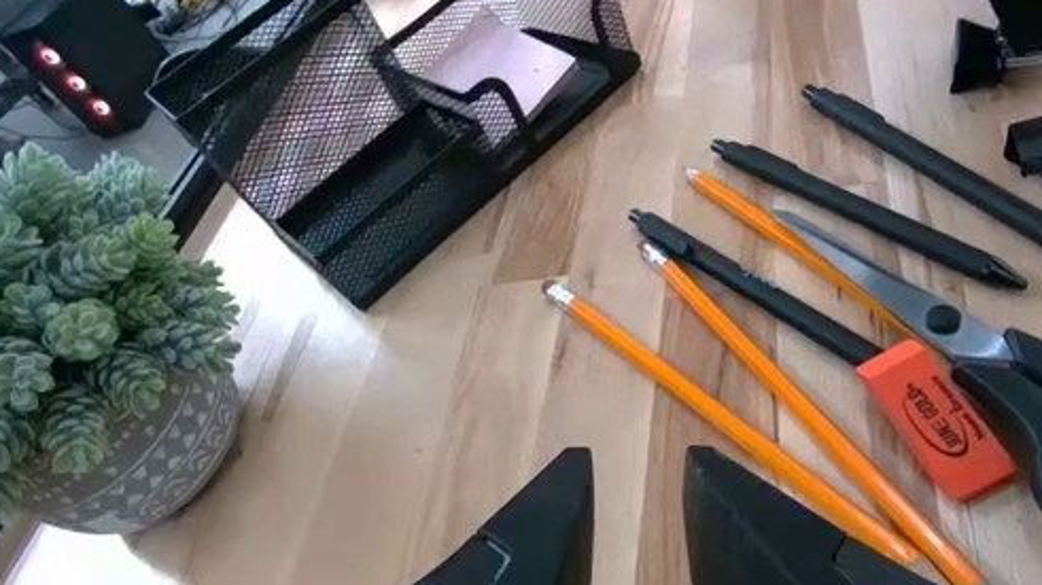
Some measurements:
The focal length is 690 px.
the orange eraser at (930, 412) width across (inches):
0.8
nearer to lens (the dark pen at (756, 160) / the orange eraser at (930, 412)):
orange eraser
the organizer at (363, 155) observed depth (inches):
14.1
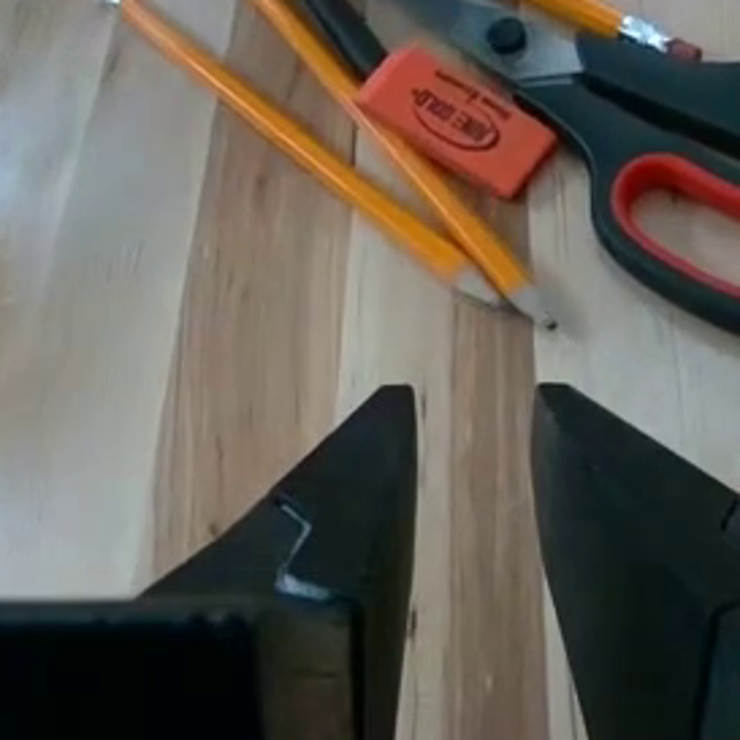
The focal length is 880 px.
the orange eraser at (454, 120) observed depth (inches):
8.3
